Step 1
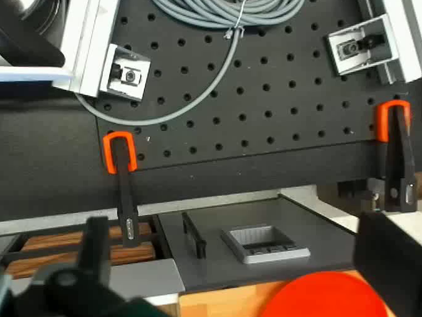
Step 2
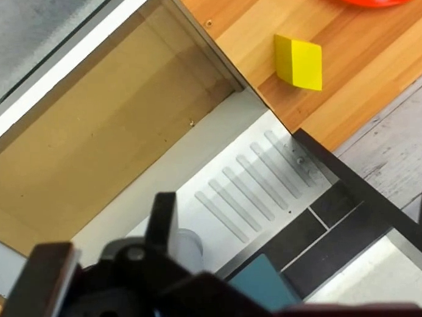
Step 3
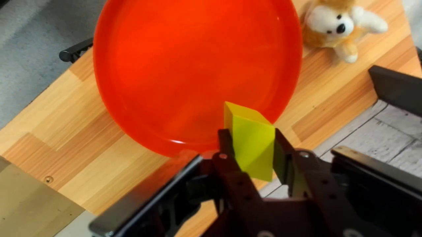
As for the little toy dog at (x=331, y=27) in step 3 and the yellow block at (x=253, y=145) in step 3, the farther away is the little toy dog.
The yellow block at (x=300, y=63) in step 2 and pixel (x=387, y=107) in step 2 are 121 millimeters apart.
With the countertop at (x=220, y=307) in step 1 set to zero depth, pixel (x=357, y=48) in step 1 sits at -159 millimeters.
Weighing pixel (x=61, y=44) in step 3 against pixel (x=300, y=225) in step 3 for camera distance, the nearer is pixel (x=300, y=225) in step 3.
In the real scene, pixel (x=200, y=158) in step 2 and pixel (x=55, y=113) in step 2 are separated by 165 millimeters, point to point.
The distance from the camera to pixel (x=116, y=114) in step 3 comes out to 231 millimeters.
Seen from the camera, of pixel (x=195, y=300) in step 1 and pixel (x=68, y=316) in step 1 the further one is pixel (x=195, y=300) in step 1.
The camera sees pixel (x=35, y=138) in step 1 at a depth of 433 millimeters.
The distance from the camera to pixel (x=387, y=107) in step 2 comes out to 450 millimeters.
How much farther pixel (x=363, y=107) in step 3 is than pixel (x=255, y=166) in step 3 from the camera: 134 millimeters.
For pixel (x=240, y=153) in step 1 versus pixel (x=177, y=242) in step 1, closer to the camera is pixel (x=240, y=153) in step 1.
